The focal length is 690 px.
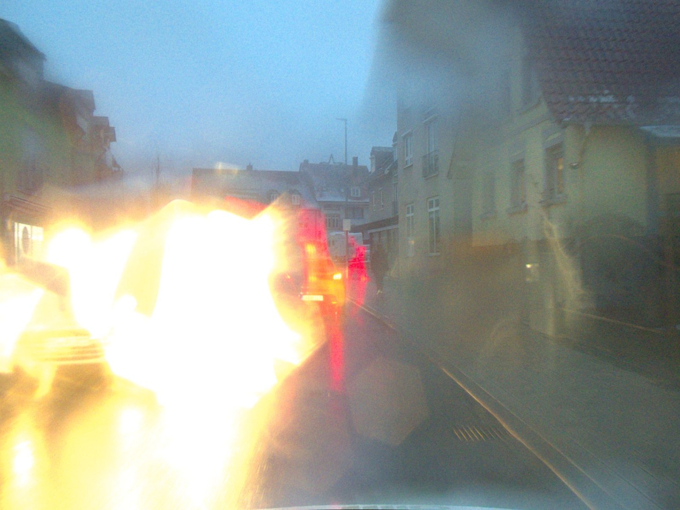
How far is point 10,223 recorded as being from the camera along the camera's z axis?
2450cm

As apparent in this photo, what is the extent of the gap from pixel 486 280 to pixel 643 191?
471 centimetres

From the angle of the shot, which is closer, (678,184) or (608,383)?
(608,383)

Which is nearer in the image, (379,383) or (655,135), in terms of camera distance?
(379,383)

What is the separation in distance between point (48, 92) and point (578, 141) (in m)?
27.9

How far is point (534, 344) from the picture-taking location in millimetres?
10560

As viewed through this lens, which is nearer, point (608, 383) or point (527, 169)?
point (608, 383)

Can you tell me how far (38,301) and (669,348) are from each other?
7.63 metres

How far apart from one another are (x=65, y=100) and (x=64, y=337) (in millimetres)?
28765

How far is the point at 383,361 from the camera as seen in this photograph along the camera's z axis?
990 cm

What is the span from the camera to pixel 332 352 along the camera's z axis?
621 inches

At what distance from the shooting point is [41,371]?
822 centimetres

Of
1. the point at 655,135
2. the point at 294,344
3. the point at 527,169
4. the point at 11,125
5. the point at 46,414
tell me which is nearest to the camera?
the point at 46,414

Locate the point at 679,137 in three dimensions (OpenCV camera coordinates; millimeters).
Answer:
(7185, -2364, 14299)

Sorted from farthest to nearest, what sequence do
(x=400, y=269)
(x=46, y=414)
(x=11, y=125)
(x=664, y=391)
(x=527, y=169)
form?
(x=400, y=269)
(x=11, y=125)
(x=527, y=169)
(x=46, y=414)
(x=664, y=391)

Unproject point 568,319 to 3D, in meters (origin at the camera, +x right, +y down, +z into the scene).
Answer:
(3.81, 1.03, 11.35)

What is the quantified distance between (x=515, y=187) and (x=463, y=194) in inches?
395

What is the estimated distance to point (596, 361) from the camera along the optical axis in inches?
349

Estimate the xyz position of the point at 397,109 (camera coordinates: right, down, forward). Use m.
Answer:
(2.98, -7.16, 35.32)

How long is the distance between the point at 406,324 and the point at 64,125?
2317 cm

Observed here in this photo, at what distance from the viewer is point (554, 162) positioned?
15.8 metres

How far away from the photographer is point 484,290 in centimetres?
1749

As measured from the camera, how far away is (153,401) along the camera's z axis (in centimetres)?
867
